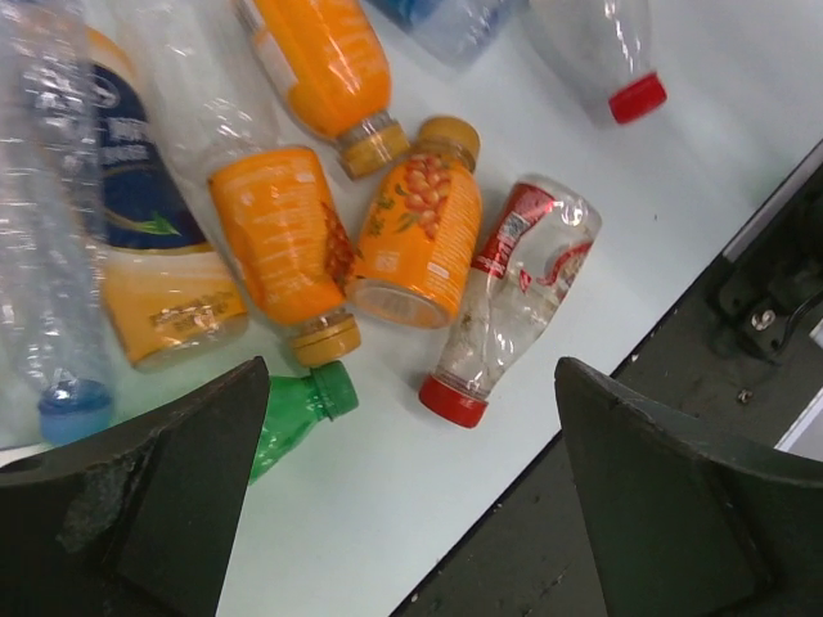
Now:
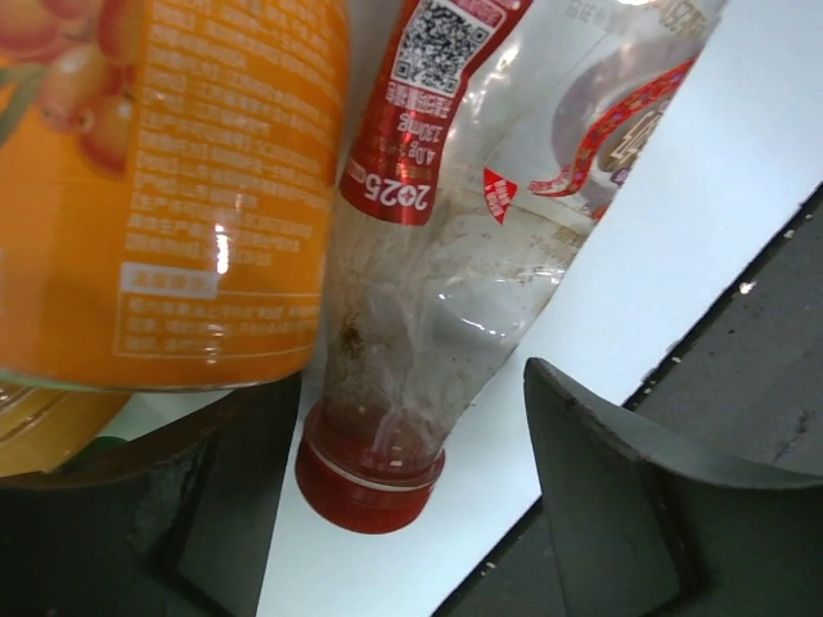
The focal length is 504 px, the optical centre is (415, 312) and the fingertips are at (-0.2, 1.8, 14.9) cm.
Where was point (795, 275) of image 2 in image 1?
[657, 356]
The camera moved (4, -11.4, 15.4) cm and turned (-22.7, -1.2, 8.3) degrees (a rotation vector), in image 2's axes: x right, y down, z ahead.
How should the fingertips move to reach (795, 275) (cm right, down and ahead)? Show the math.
Same point in image 1: (657, 356)
Lens distortion: small
With the camera's turn undone = (657, 356) rotated by (22.7, 1.2, -8.3) degrees = (674, 111)
Disparity in y = 111 - 275 = -164 px
Pixels from centre = 111 - 312 = -201 px
Depth = (focal length · move down - pixels from centre · move ahead) / disparity = (504 · (-11.4) - (-201) · 15.4) / (-164) = (-5745.6 - (-3095.4)) / (-164) = -2650.2 / (-164) = 16.2 cm
Right of the camera ≈ 12.4 cm
Down from the camera ≈ -1.2 cm
Offset = (right, down, depth) - fingertips = (12.4, -1.2, 16.2) - (-0.2, 1.8, 14.9) = (12.6, -3.0, 1.3) cm
Between the fingers? no
